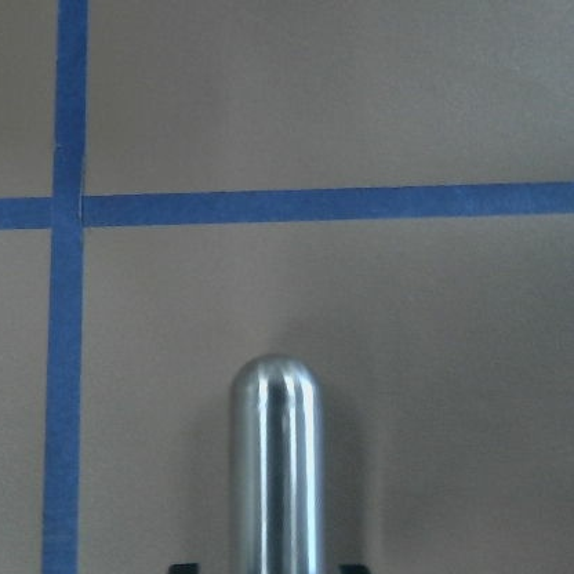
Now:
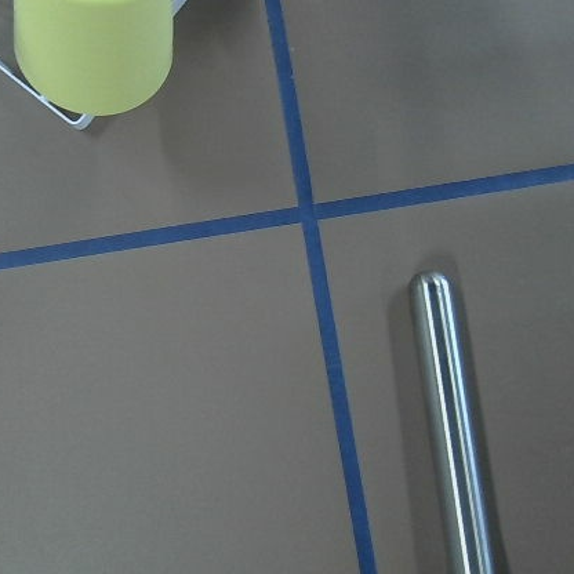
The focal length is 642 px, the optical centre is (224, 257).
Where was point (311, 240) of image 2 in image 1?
[63, 267]
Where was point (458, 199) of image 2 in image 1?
[369, 223]
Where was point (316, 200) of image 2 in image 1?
[87, 190]
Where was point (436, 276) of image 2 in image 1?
[290, 369]
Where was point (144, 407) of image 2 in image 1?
out of view
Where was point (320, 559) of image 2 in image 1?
out of view
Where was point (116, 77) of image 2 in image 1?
out of view
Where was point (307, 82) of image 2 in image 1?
out of view
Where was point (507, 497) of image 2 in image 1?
out of view
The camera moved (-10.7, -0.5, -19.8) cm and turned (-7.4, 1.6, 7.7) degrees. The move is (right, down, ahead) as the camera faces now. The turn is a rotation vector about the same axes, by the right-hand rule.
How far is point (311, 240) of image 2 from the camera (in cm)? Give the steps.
Same point in image 1: (63, 267)
Lens distortion: small
Corrected for the turn = (63, 267) rotated by (7.4, -1.6, -7.7) degrees = (40, 207)
Shift in x = 40 - 311 = -271 px
Pixels from centre = 40 - 224 = -184 px
Depth = (focal length * move right - pixels from centre * move ahead) / shift = (642 * (-10.7) - (-184) * (-19.8)) / (-271) = (-6869.4 - 3643.2) / (-271) = -10512.6 / (-271) = 38.8 cm
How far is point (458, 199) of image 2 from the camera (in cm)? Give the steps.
Same point in image 1: (369, 223)
Lens distortion: small
Corrected for the turn = (369, 223) rotated by (7.4, -1.6, -7.7) degrees = (341, 121)
Shift in x = 341 - 458 = -117 px
Pixels from centre = 341 - 224 = 117 px
Depth = (focal length * move right - pixels from centre * move ahead) / shift = (642 * (-10.7) - 117 * (-19.8)) / (-117) = (-6869.4 - (-2316.6)) / (-117) = -4552.8 / (-117) = 38.9 cm
